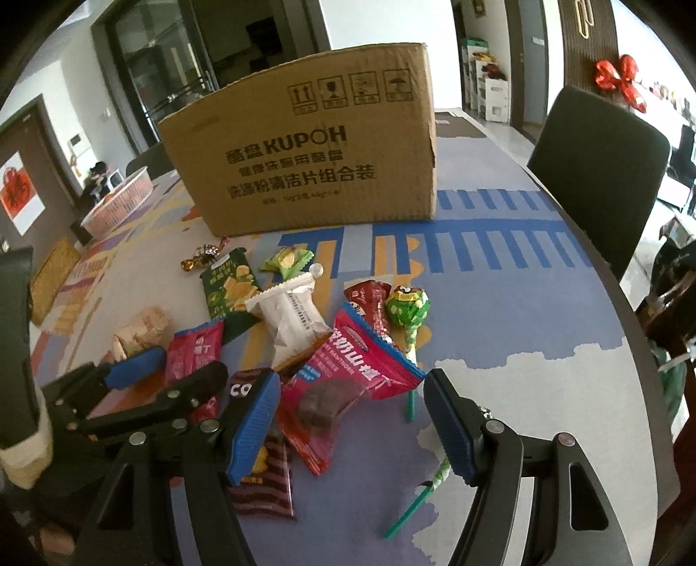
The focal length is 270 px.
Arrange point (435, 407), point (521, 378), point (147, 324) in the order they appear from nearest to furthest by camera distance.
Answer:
1. point (435, 407)
2. point (521, 378)
3. point (147, 324)

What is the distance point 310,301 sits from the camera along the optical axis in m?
0.158

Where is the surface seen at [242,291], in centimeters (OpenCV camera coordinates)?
(-8.4, -0.7, 19.3)

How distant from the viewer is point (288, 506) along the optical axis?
0.100 metres

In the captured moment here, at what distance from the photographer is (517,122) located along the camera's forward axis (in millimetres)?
2327

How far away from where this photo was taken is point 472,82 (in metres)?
2.490

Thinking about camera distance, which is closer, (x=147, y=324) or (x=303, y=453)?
(x=303, y=453)

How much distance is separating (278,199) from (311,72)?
0.383 feet

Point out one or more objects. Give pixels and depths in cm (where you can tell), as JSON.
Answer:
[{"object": "green lollipop", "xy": [407, 307], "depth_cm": 14.6}, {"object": "green cracker packet", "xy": [229, 292], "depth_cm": 19.5}, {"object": "dark chair", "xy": [596, 174]}, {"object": "red hawthorn packet", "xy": [348, 375], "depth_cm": 11.5}, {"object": "white packet", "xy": [292, 314], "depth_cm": 14.9}]

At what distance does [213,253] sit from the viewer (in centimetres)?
23.5

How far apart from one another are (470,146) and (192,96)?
1.773 m

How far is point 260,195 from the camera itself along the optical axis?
216mm

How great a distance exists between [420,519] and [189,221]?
1.377 feet

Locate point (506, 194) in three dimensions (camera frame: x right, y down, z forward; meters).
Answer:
(0.162, -0.110, 0.232)

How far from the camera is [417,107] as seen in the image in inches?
5.45

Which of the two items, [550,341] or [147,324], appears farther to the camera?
[147,324]

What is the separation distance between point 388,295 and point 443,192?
0.508ft

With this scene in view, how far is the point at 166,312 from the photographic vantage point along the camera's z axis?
0.705 ft
